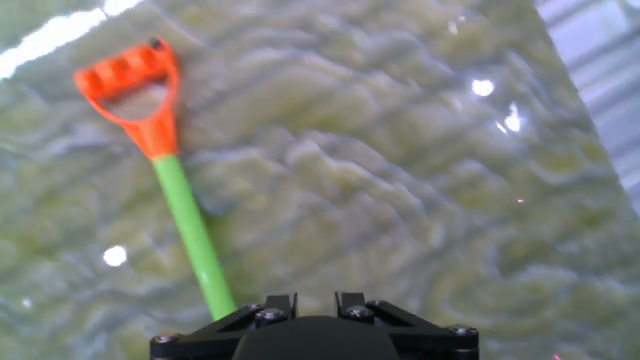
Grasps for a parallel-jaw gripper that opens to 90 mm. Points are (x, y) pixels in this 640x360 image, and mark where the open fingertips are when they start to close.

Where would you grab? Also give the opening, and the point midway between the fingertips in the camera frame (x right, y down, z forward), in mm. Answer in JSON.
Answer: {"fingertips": [[153, 187], [203, 175]], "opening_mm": 43, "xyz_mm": [-121, 5, 380]}

